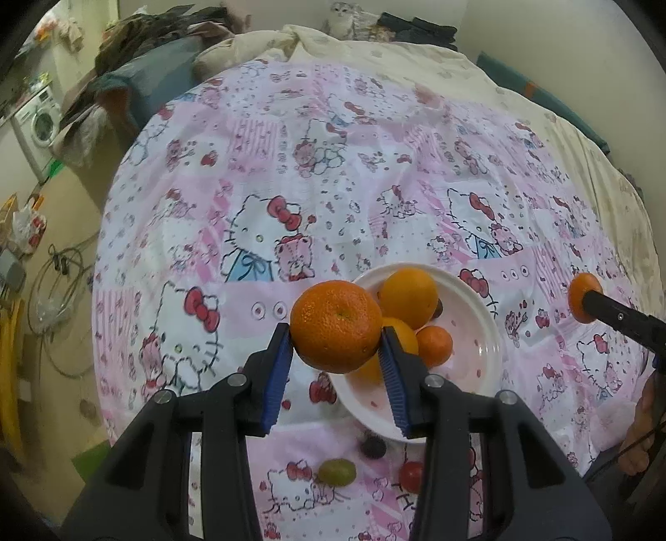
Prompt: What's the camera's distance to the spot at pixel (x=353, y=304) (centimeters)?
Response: The camera is 11.0 cm from the spot at pixel (x=353, y=304).

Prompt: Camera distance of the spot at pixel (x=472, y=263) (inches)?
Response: I'd say 12.3 in.

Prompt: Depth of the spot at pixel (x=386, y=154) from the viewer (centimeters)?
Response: Roughly 41.9 cm from the viewpoint.

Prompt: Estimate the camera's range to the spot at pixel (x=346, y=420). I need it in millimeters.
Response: The spot at pixel (x=346, y=420) sits about 212 mm away.

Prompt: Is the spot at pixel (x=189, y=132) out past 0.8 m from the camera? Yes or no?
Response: No.

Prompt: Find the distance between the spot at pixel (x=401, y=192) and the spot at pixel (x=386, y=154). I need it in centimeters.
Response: Around 10.5 cm.

